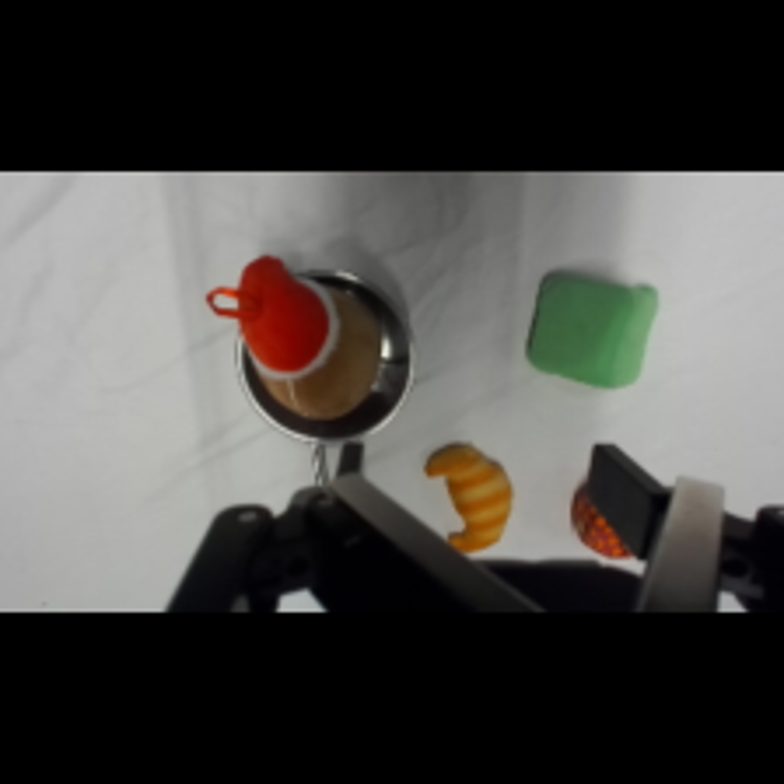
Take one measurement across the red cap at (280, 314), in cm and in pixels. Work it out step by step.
Physical size: about 6.7 cm
Opposite edges: (245, 273), (320, 361)
Size in pixels = sqrt((320 - 245)^2 + (361 - 273)^2) = 116 px
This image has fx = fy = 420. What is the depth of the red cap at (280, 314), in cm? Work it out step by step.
Distance = focal length * physical size / size in pixels = 420 * 6.7 / 116 = 24.3 cm
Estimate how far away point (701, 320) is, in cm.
36.5
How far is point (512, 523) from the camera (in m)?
0.41
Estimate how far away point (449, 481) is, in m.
0.39
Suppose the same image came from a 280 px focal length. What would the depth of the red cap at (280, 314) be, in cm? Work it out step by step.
Distance = focal length * physical size / size in pixels = 280 * 6.7 / 116 = 16.2 cm
